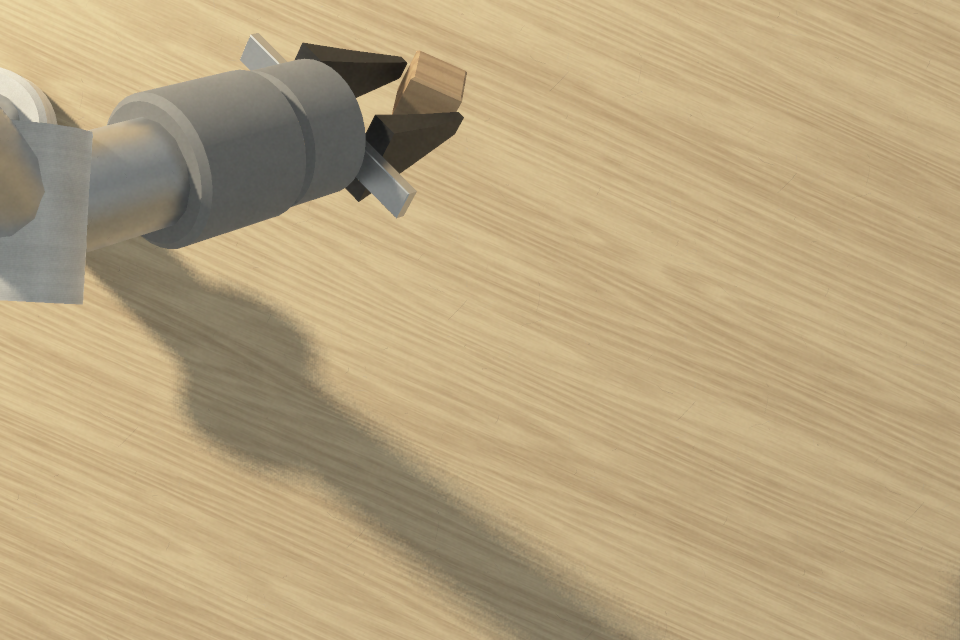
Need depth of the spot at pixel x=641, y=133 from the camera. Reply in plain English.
The distance between the lens and the spot at pixel x=641, y=133 is 113.2 cm.
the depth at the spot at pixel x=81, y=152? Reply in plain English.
From the lens, the spot at pixel x=81, y=152 is about 62.1 cm away.
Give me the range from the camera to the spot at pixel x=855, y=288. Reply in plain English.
In this image, the depth of the spot at pixel x=855, y=288 is roughly 113.2 cm.
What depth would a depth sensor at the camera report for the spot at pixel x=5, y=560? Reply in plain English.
The spot at pixel x=5, y=560 has a depth from the camera of 113.3 cm.
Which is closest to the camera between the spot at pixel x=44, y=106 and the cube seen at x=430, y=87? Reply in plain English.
Depth-wise, of the spot at pixel x=44, y=106 and the cube seen at x=430, y=87, the nearer is the cube seen at x=430, y=87.
